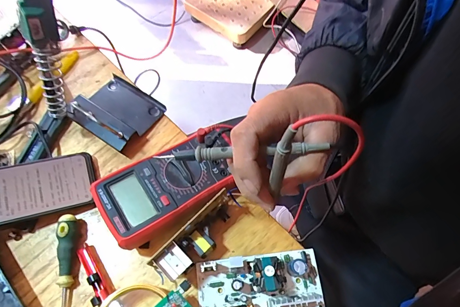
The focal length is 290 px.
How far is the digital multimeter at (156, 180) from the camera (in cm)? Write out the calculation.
Edges: (91, 193), (244, 117)
Physical size ~ 21.5 cm
Size in pixels = sqrt((244 - 91)**2 + (193 - 117)**2) = 171 px
Distance = focal length * physical size / size in pixels = 290 * 21.5 / 171 = 36.5 cm
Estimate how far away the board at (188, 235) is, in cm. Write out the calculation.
Edges: (148, 265), (226, 189)
Physical size ~ 13.0 cm
Size in pixels = sqrt((226 - 148)**2 + (265 - 189)**2) = 109 px
Distance = focal length * physical size / size in pixels = 290 * 13.0 / 109 = 34.6 cm
